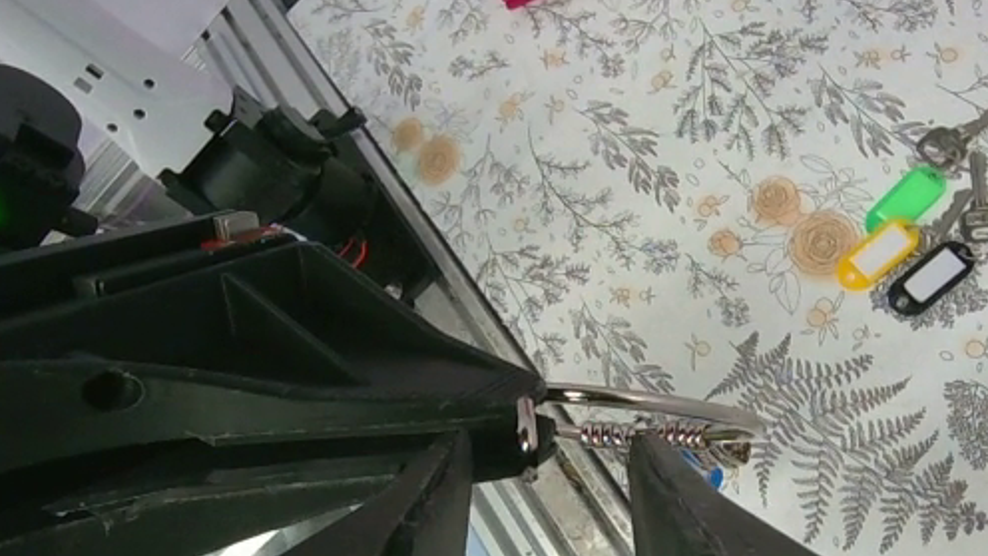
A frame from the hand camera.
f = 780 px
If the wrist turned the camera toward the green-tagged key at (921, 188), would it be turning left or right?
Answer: right
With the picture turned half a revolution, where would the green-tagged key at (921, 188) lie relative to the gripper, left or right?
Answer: left
